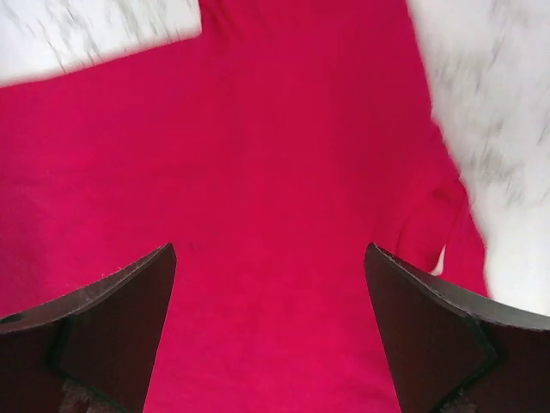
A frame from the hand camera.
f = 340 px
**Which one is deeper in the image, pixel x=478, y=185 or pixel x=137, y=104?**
Pixel x=137, y=104.

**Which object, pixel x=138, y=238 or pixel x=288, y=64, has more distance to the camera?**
Pixel x=138, y=238.

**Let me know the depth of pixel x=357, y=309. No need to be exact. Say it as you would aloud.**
Twenty-eight centimetres.

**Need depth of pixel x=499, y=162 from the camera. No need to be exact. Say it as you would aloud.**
Twenty-four centimetres.

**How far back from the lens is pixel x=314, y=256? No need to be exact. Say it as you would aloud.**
Twenty-eight centimetres.

